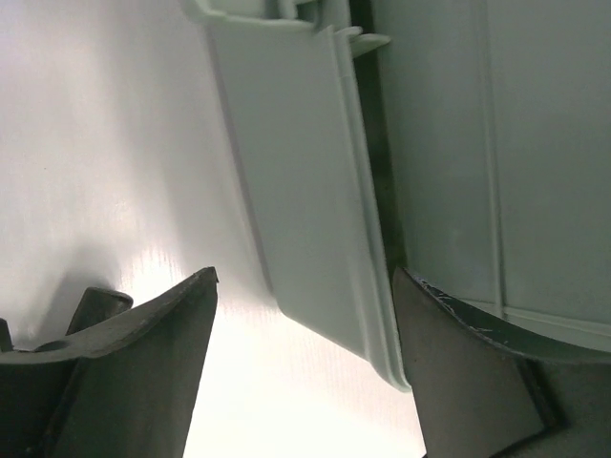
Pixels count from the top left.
Would pixel [384, 443] be more than 64 centimetres from the camera in this shot?
No
How far back from the lens is pixel [138, 255]? (in cm)
Pixel [138, 255] lies at roughly 18.5 centimetres from the camera.
what is distance of pixel [370, 443] to the camera
(in cm)
In camera coordinates, pixel [370, 443] has a depth of 31.9 centimetres.
